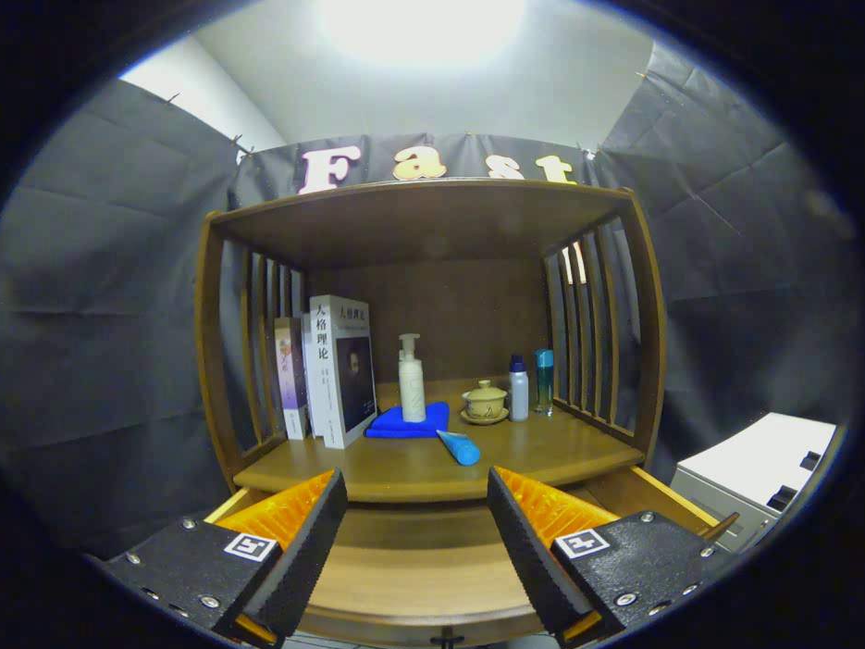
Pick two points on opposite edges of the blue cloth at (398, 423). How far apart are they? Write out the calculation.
Physical size ~ 14.2 cm
Edges: (368, 427), (448, 418)
Size in pixels = sqrt((448 - 368)**2 + (427 - 418)**2) = 81 px
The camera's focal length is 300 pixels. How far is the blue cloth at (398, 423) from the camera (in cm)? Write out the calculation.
Depth = focal length * physical size / size in pixels = 300 * 14.2 / 81 = 52.6 cm
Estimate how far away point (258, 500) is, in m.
0.304
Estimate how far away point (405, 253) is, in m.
0.543
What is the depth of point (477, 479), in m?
0.318
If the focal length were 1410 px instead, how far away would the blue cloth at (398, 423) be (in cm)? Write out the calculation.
Depth = focal length * physical size / size in pixels = 1410 * 14.2 / 81 = 247.2 cm
